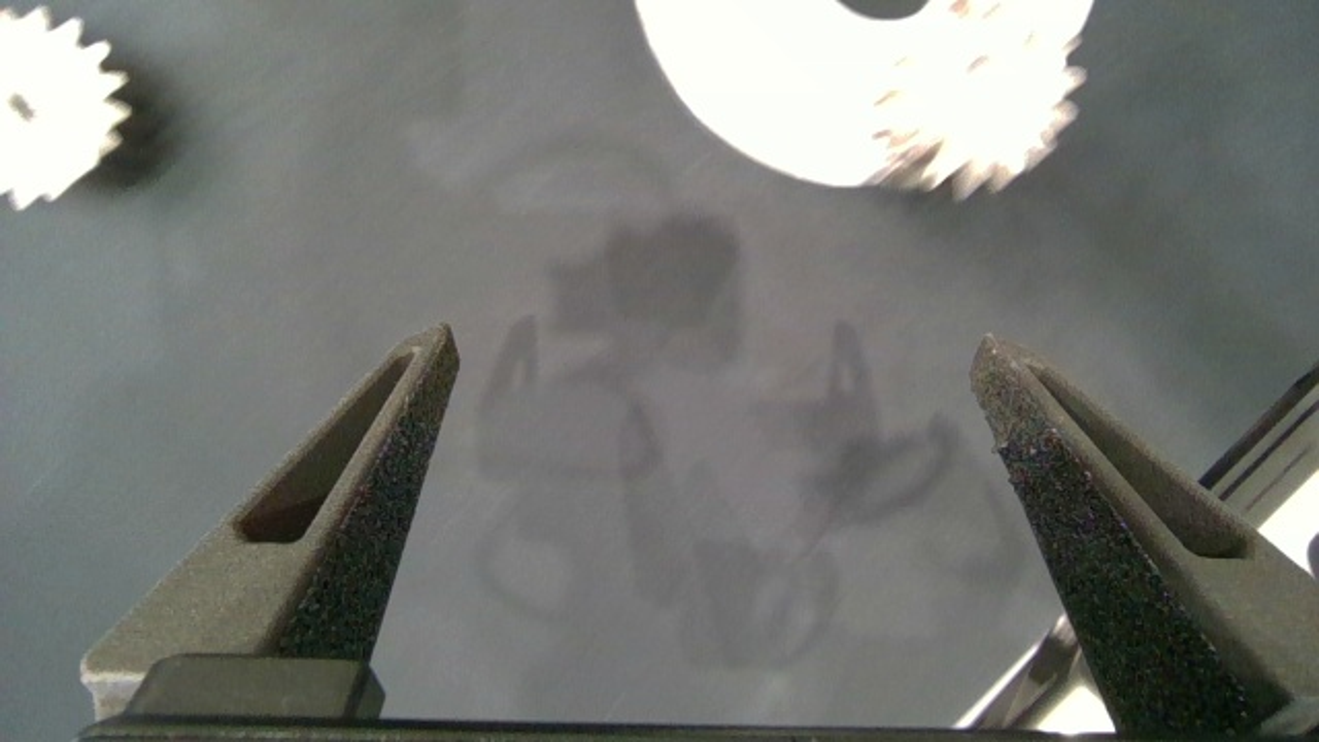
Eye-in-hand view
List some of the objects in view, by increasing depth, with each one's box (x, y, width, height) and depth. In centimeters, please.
1. white plastic gear: [0, 8, 130, 202]; 18.0 cm
2. white disc with hole: [637, 0, 455, 196]; 20.8 cm
3. white plastic gear: [874, 0, 212, 200]; 20.9 cm

